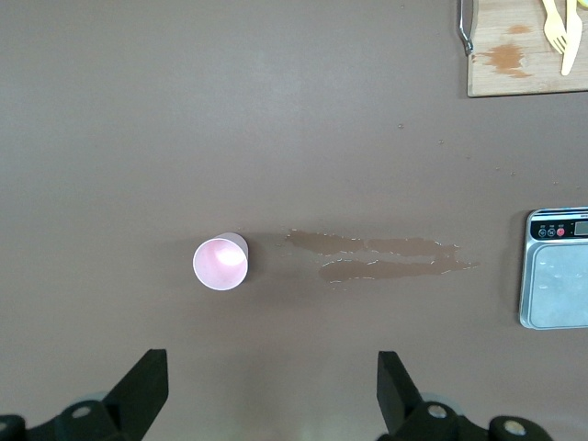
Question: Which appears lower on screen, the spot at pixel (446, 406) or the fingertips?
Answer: The spot at pixel (446, 406).

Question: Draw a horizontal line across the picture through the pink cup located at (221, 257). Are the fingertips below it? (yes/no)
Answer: Yes.

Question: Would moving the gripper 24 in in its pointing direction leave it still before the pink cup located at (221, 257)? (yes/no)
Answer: No.

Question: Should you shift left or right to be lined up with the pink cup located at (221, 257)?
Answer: left

